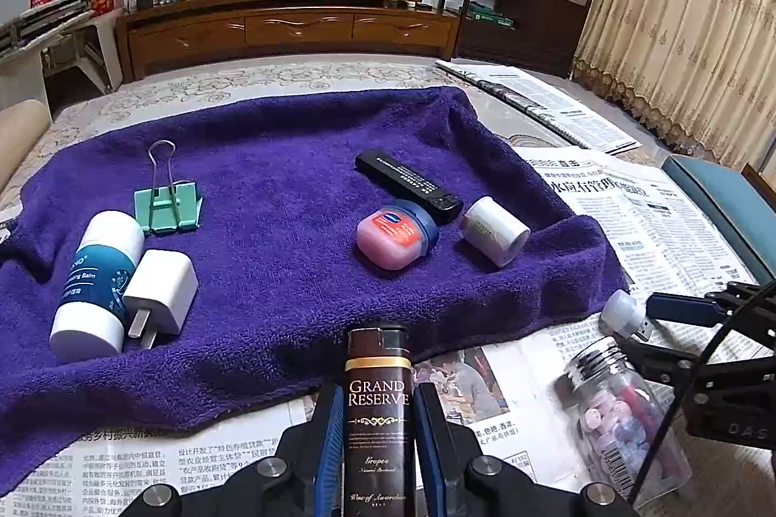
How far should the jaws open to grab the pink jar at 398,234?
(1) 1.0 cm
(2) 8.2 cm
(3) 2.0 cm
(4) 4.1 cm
4

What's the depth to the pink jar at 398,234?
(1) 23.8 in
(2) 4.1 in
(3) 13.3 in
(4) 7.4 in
4

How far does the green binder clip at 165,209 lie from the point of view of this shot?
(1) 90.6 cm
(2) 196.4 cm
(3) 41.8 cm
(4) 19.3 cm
4

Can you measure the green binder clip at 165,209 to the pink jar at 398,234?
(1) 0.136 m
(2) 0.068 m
1

